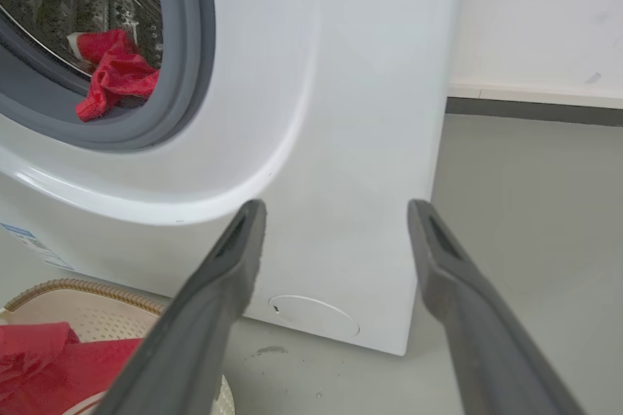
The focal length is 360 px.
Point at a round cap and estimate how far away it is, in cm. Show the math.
Pixel: (315, 314)
Endpoints: (269, 302), (359, 330)
Size in the image = sqrt((359 - 269)^2 + (330 - 302)^2) = 94 px
True size: about 11.5 cm
Distance from the camera = focal length * true size / size in the image = 360 * 11.5 / 94 = 44.0 cm
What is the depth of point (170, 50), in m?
0.23
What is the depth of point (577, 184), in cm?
66.4
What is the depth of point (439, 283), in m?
0.09
